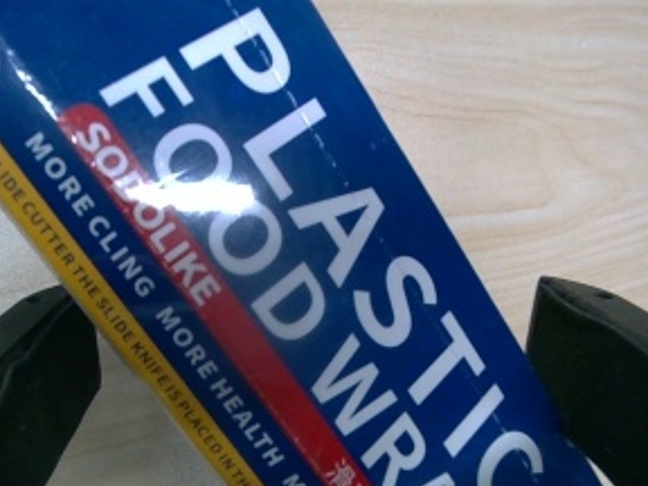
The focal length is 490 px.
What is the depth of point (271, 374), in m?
0.063
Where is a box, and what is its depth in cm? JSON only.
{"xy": [293, 271], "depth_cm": 6.5}
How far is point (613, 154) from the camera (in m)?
0.156
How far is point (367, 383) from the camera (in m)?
0.068
